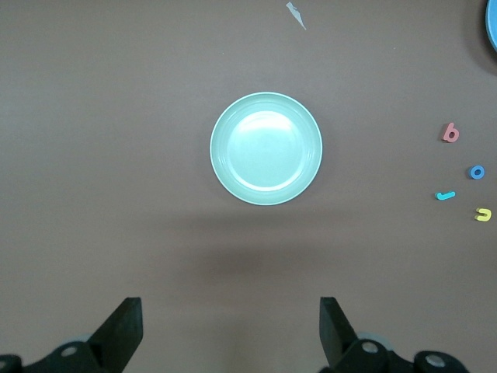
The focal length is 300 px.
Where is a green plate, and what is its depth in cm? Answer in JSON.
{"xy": [265, 147], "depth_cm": 55.0}
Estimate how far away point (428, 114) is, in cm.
54.0
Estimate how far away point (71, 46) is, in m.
0.533
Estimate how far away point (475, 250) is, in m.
0.574
